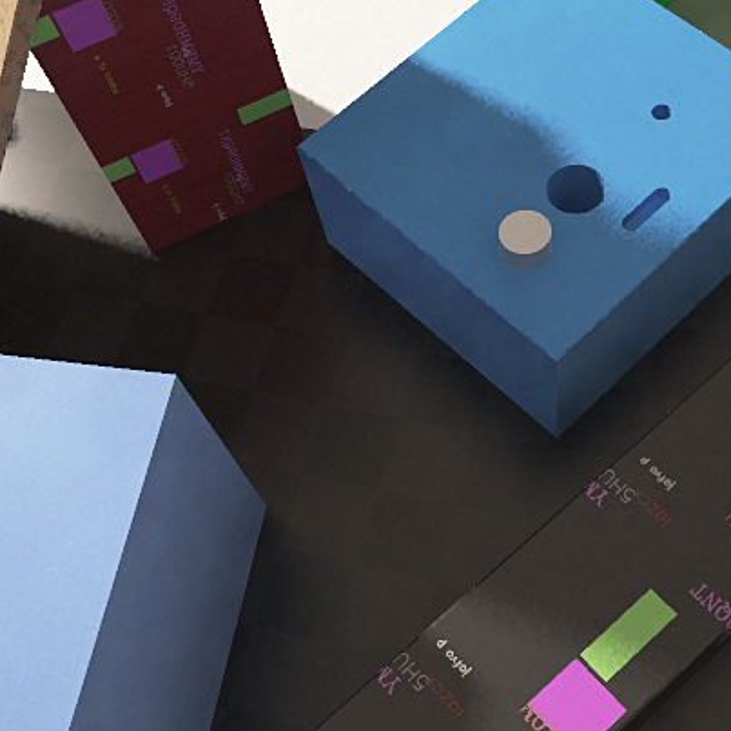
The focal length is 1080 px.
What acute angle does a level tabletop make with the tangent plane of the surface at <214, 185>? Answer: 90°.
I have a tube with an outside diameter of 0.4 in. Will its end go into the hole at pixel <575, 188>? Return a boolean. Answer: True
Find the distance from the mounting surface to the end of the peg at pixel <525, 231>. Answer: 0.3 in.
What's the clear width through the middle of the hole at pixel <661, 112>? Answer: 0.2 in.
